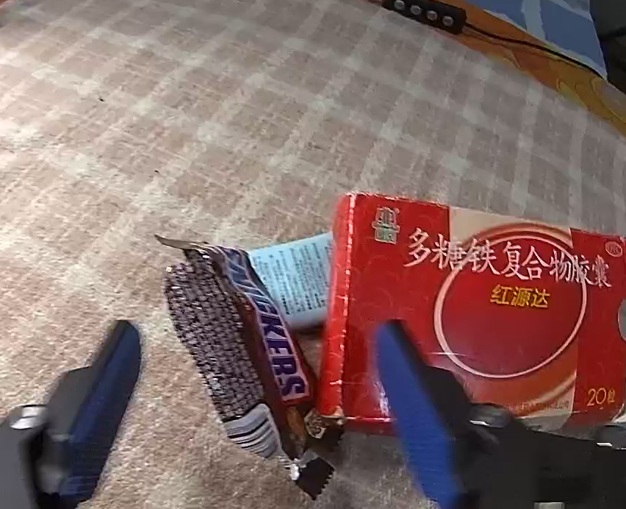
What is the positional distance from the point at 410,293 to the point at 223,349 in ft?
0.206

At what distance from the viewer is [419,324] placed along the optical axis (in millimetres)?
139

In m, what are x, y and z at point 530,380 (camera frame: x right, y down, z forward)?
(0.076, 0.045, 0.141)

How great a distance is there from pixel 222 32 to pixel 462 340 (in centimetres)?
21.9

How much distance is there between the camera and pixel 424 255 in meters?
0.146

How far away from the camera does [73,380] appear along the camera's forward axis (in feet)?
0.269

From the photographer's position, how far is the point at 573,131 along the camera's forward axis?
10.16 inches

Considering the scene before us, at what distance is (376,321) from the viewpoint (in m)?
0.136

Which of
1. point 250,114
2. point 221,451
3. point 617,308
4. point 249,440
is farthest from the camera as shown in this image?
point 250,114

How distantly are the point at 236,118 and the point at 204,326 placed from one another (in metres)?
0.132

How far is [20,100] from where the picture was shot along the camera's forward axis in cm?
19.4

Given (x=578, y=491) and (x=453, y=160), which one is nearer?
(x=578, y=491)

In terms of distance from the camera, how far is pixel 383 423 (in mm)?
130

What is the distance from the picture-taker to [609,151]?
0.257 meters

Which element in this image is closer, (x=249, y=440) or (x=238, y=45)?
(x=249, y=440)

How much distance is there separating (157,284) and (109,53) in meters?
0.154

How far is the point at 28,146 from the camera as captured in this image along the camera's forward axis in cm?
17.9

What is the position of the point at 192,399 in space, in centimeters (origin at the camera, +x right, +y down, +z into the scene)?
(-3.9, 4.9, 14.1)

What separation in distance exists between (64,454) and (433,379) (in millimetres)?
73

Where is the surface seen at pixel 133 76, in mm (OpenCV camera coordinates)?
(-95, -94, 215)

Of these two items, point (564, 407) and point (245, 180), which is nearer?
point (564, 407)

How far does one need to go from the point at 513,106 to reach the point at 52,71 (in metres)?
0.282

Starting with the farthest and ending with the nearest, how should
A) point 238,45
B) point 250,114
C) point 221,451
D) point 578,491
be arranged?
point 238,45
point 250,114
point 221,451
point 578,491
